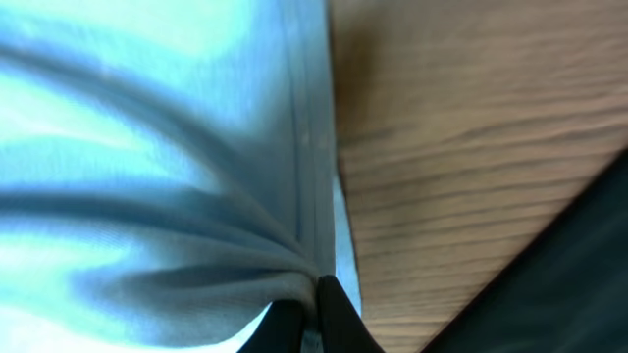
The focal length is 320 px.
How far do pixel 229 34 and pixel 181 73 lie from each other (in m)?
0.024

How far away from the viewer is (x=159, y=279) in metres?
0.148

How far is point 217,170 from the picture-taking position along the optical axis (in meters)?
0.133

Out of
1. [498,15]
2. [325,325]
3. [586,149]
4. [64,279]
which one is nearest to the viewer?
[325,325]

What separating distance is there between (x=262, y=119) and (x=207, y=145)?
2.5 cm

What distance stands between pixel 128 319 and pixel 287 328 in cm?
13.4

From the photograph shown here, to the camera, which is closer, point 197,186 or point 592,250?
point 197,186

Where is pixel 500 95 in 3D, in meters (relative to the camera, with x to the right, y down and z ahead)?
(0.079, -0.033, 0.132)

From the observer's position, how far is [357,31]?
0.123 meters

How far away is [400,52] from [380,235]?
88 mm

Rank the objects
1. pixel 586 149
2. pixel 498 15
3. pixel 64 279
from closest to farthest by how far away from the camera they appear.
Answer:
pixel 498 15 < pixel 586 149 < pixel 64 279

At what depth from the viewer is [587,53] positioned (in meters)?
0.124

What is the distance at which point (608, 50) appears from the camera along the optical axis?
12.3 cm

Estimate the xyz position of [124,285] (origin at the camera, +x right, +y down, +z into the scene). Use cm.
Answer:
(-9.1, 5.4, 15.3)

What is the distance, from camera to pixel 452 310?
7.25 inches

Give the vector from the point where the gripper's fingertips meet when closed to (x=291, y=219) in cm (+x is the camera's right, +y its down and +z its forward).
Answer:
(-0.8, -1.6, 4.4)

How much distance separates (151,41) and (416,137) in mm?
115

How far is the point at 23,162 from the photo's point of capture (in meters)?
0.139

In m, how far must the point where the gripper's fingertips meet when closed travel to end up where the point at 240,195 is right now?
0.058

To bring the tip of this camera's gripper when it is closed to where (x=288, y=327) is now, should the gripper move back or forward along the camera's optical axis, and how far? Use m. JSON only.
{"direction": "back", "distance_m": 0.032}

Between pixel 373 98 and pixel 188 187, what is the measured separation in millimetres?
87

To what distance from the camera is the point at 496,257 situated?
167 mm

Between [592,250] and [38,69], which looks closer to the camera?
[38,69]

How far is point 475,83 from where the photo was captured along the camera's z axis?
0.130 metres

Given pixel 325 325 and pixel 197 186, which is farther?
pixel 197 186

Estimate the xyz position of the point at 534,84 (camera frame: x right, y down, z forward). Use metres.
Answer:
(0.092, -0.037, 0.129)

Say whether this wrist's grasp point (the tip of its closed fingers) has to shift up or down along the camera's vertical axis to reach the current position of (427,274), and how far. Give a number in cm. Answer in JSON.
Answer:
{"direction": "down", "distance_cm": 1.9}
